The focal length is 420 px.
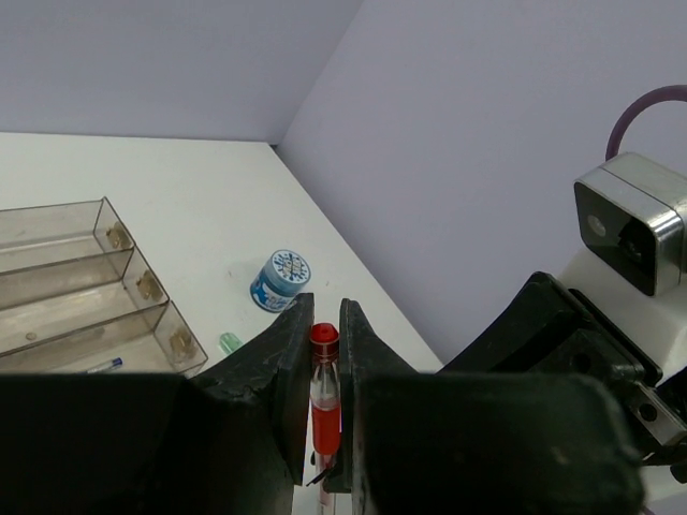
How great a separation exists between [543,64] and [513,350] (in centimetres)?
59.4

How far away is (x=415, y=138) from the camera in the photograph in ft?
2.50

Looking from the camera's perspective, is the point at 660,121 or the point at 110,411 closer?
the point at 110,411

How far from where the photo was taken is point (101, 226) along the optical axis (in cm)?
51.6

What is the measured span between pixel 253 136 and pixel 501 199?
1.698 ft

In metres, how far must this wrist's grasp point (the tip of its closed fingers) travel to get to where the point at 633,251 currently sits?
0.11

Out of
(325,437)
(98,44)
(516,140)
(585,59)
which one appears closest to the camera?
(325,437)

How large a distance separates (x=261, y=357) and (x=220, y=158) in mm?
765

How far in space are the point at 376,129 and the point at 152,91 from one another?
15.42 inches

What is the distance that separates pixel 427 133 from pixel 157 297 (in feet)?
1.72

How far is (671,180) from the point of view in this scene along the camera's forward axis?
14.5cm

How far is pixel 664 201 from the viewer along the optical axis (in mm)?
141

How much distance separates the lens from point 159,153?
0.70 metres

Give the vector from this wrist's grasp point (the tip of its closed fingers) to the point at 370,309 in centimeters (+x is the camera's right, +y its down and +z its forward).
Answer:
(5.4, 6.9, 60.0)

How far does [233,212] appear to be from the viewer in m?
0.71

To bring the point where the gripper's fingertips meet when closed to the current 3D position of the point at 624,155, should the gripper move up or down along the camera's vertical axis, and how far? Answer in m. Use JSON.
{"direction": "up", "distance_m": 0.058}

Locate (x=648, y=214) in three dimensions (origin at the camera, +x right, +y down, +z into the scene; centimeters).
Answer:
(10.2, -1.6, 14.0)

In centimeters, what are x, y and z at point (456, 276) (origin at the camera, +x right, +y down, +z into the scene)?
(20.5, 2.7, 76.4)

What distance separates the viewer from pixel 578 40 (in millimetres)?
585

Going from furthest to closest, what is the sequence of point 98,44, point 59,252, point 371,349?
point 98,44 → point 59,252 → point 371,349

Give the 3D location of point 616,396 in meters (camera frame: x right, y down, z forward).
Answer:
(0.099, 0.049, 0.151)

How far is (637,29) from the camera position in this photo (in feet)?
1.78

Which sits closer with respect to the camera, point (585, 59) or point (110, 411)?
point (110, 411)

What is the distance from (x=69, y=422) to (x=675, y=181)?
0.18 metres

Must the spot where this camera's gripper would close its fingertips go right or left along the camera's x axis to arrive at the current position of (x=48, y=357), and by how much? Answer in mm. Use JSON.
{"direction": "left", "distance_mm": 272}

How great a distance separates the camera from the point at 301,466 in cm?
11.4

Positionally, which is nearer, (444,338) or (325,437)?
(325,437)
